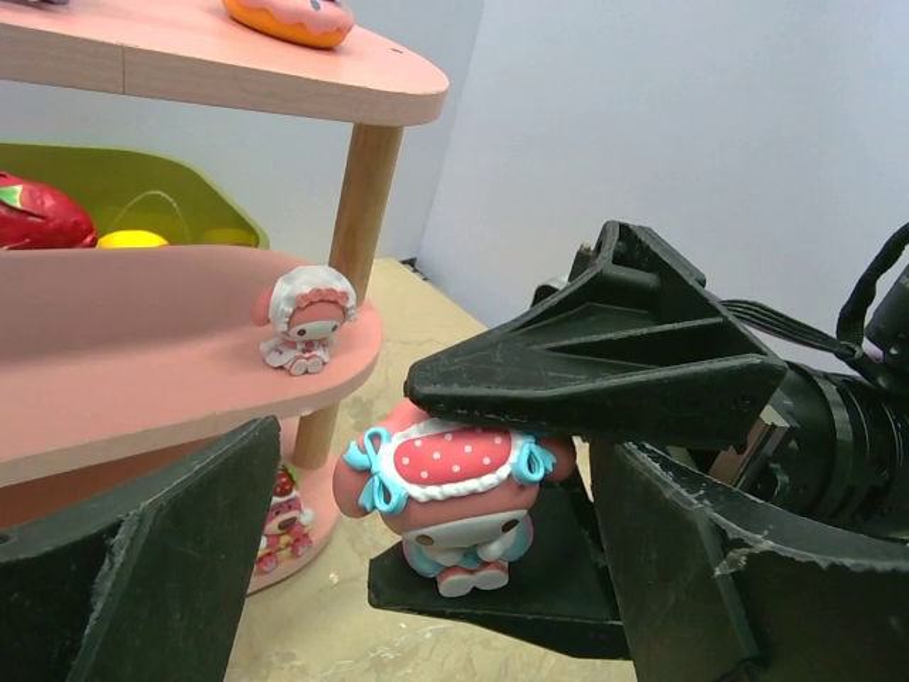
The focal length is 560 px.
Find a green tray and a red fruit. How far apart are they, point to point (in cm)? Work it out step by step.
Green tray: at (102, 178), depth ~ 57.5 cm
Red fruit: at (39, 219), depth ~ 47.9 cm
Difference across the image ~ 6.6 cm
Depth difference = 57.5 - 47.9 = 9.6 cm
Straight-line distance = sqrt(difference across the image**2 + depth difference**2) = sqrt(6.6**2 + 9.6**2) = 11.6 cm
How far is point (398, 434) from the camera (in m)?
0.12
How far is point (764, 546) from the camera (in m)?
0.07
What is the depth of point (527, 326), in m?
0.15
